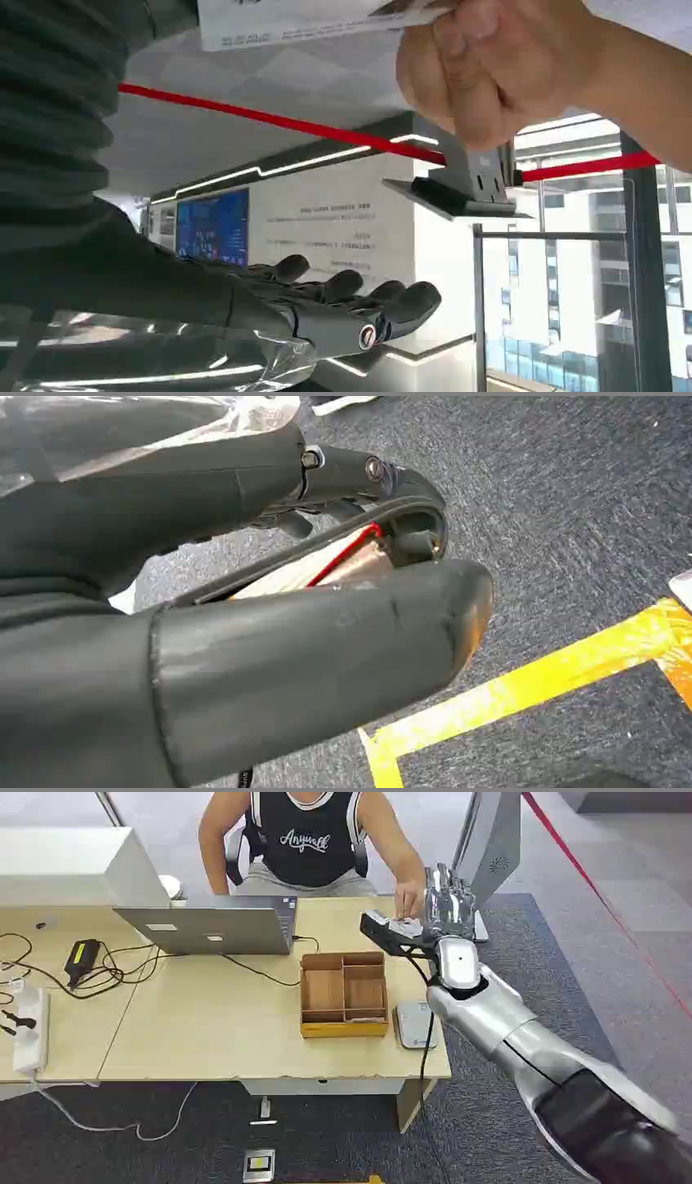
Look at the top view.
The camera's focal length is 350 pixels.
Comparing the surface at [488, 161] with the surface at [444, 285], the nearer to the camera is the surface at [488, 161].
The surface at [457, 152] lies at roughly 1.18 m from the camera.
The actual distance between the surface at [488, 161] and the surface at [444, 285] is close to 2.43 m.
